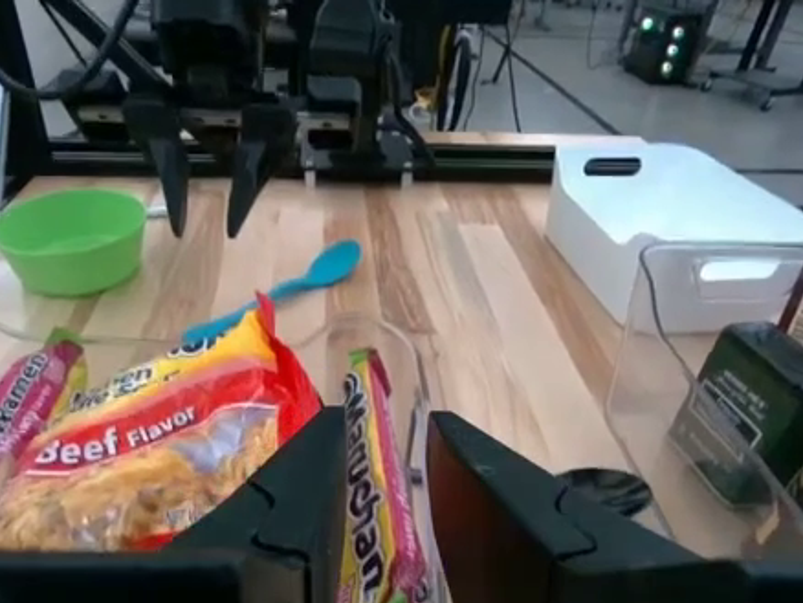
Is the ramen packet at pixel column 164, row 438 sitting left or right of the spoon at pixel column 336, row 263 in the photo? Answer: left
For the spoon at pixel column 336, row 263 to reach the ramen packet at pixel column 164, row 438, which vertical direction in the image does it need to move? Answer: down
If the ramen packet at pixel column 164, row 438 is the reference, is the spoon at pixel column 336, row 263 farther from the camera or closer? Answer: farther
